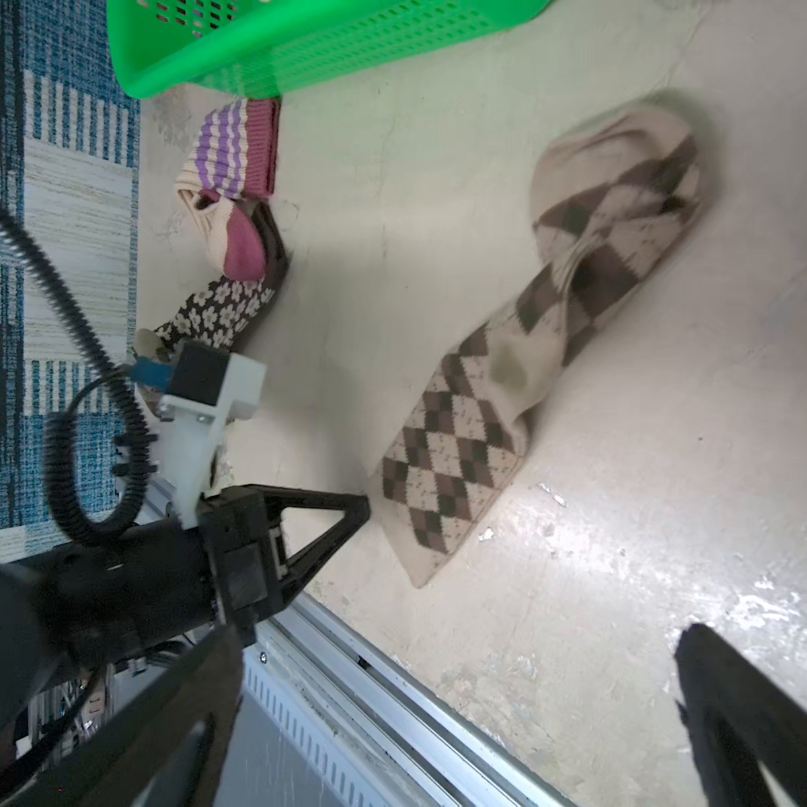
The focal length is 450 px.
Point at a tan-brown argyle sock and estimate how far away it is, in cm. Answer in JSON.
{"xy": [621, 183], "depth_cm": 19.7}
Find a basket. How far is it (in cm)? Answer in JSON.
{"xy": [253, 48], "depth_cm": 22.7}
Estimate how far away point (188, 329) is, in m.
0.456
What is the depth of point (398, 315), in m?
0.299
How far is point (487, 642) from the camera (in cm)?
26.4
